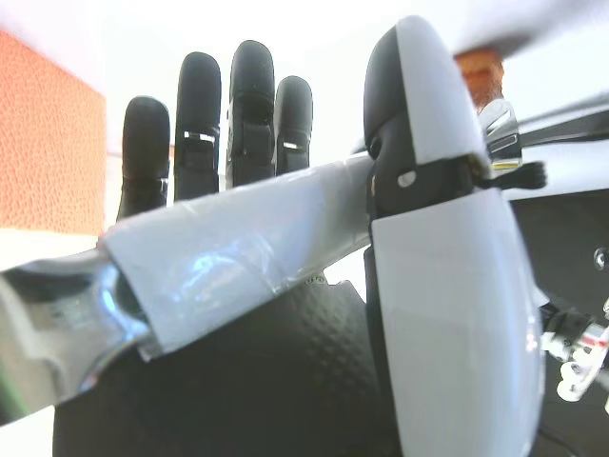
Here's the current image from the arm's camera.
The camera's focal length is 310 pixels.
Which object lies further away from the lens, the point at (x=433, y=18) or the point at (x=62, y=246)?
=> The point at (x=62, y=246).
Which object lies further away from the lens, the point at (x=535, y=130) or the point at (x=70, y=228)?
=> The point at (x=535, y=130).
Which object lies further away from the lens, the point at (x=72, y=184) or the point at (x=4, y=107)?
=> The point at (x=72, y=184).
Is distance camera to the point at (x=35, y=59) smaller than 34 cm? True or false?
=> True.
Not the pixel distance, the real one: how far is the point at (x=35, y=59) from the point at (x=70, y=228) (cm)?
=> 10 cm.
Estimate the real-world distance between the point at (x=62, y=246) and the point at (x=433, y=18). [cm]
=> 25 cm.
